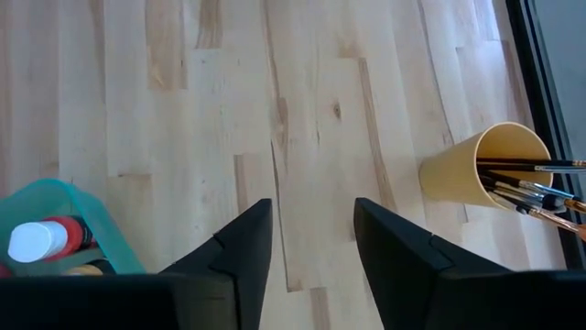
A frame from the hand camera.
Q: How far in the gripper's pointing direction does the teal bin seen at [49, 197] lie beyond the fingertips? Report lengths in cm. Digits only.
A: 14.5
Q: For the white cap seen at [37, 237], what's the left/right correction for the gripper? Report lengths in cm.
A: 18.6 left
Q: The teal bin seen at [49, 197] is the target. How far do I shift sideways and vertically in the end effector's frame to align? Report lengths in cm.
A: 23.2 left / 7.0 down
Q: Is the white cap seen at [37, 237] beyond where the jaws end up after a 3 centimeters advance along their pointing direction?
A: yes
